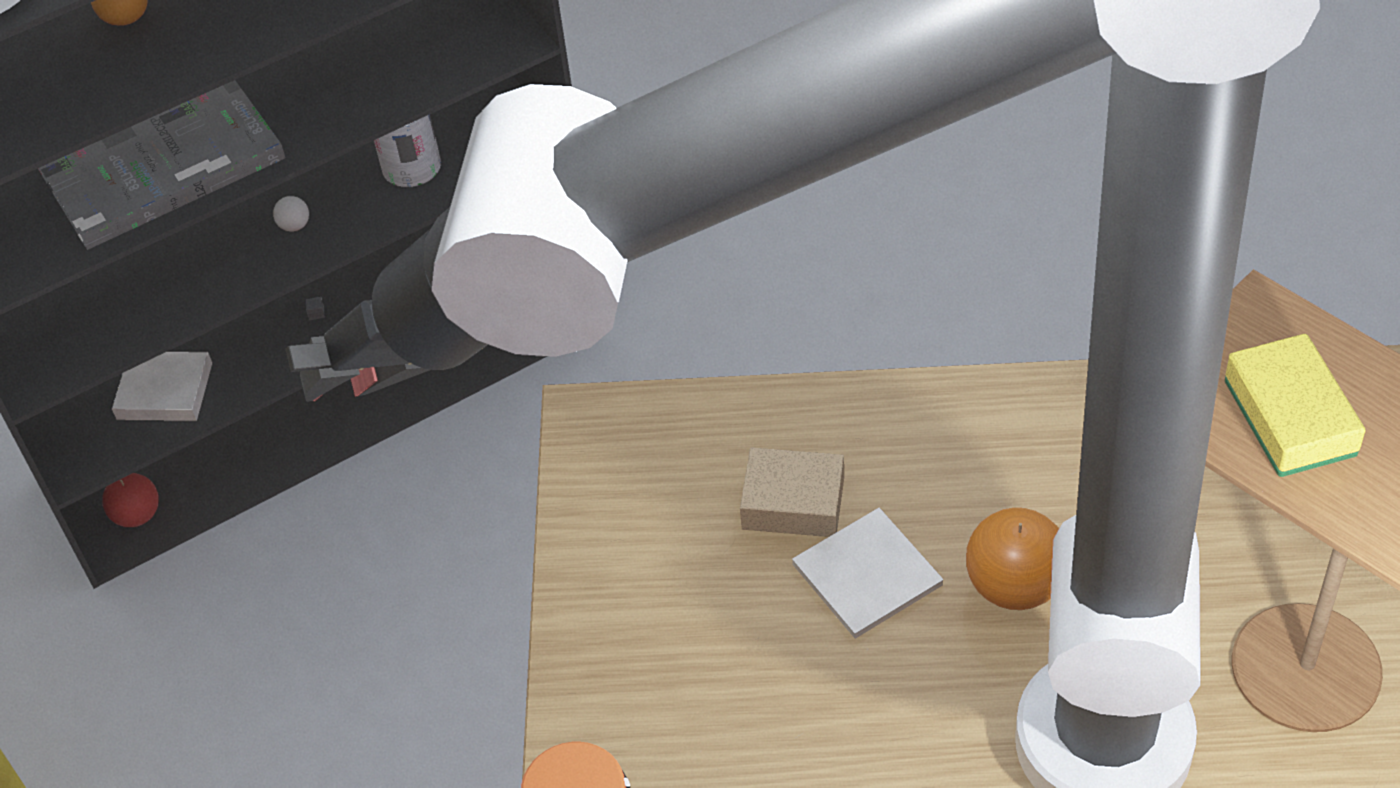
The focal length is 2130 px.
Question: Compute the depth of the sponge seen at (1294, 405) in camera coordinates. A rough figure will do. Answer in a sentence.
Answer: Seen from the camera, the sponge seen at (1294, 405) lies at a depth of 5 ft.

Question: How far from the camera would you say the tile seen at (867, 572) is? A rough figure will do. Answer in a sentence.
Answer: From the lens, the tile seen at (867, 572) is about 6 ft away.

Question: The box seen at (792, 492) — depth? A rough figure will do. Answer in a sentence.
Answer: The depth of the box seen at (792, 492) is 6 ft.

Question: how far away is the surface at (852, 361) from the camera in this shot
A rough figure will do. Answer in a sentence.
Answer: The picture puts the surface at (852, 361) at a depth of 9 ft.

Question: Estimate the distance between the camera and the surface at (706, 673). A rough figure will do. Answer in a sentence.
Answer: From where the picture was taken, the surface at (706, 673) is about 5 ft away.

